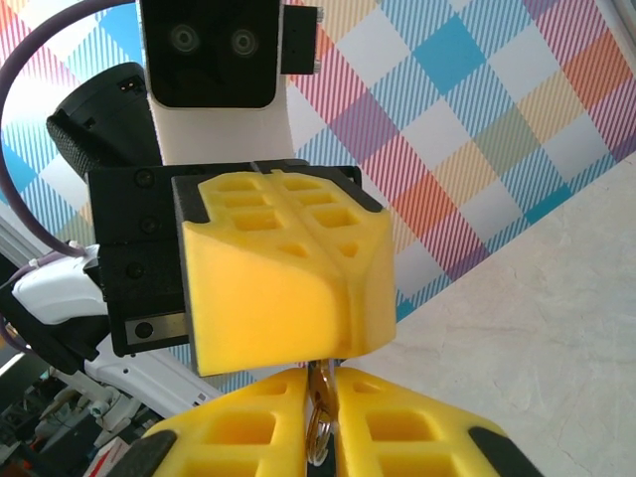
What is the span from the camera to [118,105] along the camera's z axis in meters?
0.188

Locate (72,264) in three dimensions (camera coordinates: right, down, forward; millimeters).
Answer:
(-207, 21, 332)

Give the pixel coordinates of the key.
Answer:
[318,415]

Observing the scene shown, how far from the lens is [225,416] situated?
7.1 centimetres

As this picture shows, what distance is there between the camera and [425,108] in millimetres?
651

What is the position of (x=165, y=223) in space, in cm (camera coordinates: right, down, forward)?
(-4.9, -0.6, 12.9)

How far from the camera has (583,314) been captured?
44.5 centimetres

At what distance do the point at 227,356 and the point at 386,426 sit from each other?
0.034m

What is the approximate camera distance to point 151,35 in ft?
0.382

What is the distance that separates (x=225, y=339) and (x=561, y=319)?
1.635 feet

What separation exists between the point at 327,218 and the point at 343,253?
20 millimetres

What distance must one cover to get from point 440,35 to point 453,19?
2.9 cm

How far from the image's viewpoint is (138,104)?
0.631 ft

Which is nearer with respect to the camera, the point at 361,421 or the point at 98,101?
the point at 361,421

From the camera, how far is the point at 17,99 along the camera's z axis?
614 millimetres

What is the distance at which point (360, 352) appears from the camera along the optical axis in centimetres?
7.0

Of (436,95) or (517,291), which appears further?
(436,95)

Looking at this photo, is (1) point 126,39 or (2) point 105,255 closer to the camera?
(2) point 105,255
